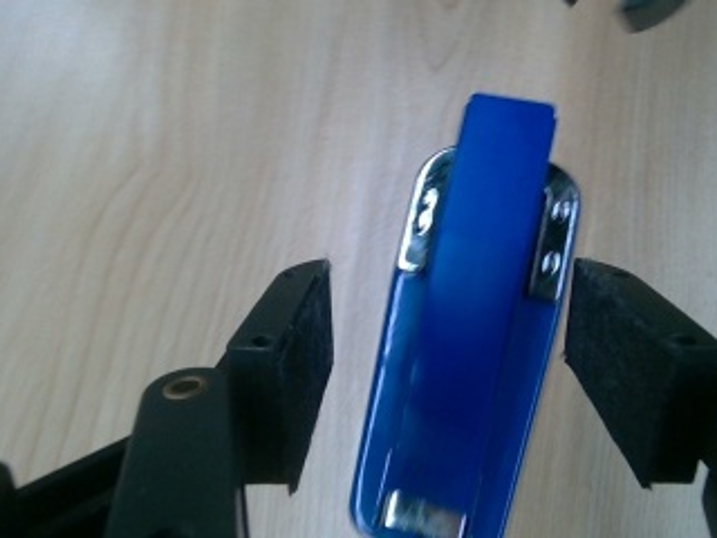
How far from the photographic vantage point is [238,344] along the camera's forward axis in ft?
0.248

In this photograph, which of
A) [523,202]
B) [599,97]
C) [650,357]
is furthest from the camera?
[599,97]

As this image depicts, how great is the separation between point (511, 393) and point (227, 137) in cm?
14.6

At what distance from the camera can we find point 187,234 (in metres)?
0.195

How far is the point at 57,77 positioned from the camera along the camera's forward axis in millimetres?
224

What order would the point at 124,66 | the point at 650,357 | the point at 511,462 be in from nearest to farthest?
the point at 650,357, the point at 511,462, the point at 124,66

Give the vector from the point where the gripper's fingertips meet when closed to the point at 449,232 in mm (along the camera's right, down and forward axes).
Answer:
(3, -16, 11)

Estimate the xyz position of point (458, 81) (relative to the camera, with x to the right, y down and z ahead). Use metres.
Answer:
(0.039, -0.072, 0.184)

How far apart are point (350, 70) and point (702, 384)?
170 mm

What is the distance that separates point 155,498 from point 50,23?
254 mm

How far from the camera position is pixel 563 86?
0.175 m

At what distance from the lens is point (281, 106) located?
198 mm

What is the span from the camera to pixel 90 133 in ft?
0.703

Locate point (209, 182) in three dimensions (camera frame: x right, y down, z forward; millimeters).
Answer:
(-59, -34, 198)

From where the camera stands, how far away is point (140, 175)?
0.205m

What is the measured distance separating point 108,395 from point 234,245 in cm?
7.2

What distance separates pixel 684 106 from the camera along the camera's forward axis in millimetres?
164

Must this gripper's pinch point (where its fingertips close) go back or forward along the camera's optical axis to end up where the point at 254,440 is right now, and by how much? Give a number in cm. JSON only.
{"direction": "back", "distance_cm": 3.3}

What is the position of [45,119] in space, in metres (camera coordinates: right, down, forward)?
(-0.135, -0.065, 0.221)

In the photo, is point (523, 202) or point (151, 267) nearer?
point (523, 202)

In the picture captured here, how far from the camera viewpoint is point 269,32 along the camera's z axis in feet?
0.677

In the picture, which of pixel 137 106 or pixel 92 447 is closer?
pixel 92 447

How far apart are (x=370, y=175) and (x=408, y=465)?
0.343ft

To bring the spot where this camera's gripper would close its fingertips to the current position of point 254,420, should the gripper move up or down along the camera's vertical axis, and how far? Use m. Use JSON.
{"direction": "down", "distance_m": 0.017}

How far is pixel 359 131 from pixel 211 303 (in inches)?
3.40

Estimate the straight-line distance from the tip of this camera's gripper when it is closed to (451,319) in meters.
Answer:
0.012

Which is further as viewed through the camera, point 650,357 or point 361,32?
point 361,32
